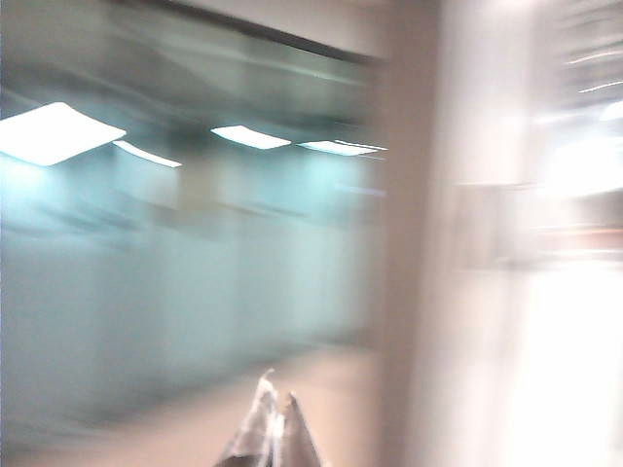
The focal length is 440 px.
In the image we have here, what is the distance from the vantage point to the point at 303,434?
8.1 centimetres

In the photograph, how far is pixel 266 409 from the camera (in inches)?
3.50

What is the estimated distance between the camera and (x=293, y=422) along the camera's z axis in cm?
8.7
